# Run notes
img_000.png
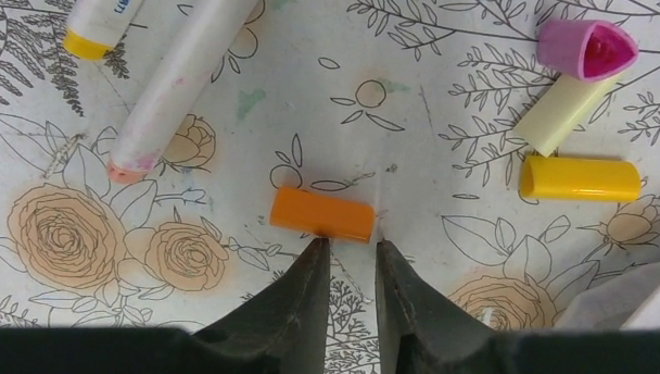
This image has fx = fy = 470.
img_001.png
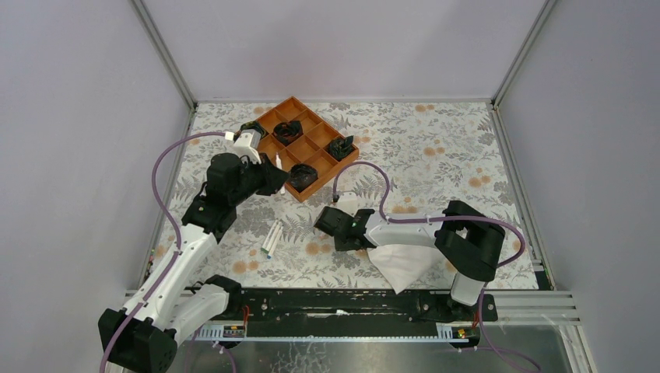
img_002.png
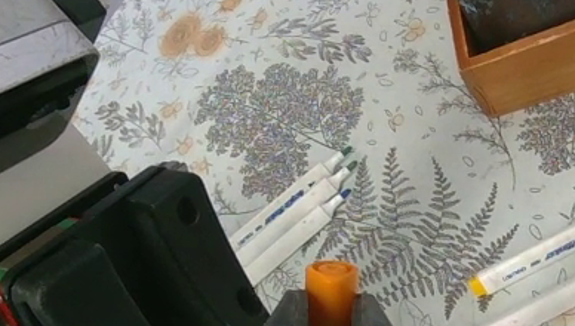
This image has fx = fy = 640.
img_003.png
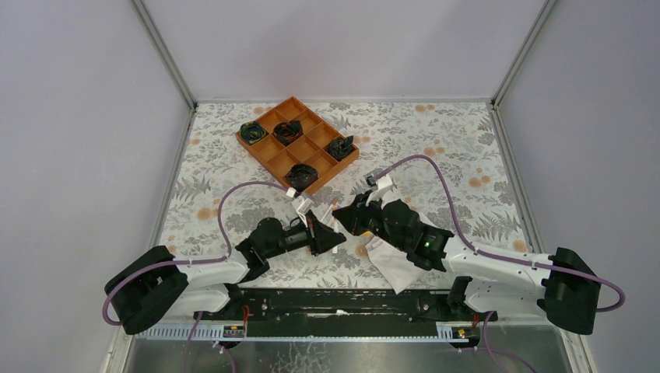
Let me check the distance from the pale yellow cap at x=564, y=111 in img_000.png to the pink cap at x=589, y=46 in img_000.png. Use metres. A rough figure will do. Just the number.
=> 0.02
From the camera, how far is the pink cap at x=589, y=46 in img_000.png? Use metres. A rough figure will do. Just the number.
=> 0.10
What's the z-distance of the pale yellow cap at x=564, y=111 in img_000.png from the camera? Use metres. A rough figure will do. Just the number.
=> 0.12
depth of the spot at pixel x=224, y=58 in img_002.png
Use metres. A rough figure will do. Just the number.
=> 0.52
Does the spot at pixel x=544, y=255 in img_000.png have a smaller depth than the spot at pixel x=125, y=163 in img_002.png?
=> Yes.
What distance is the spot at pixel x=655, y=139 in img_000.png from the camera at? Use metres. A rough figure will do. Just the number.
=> 0.13
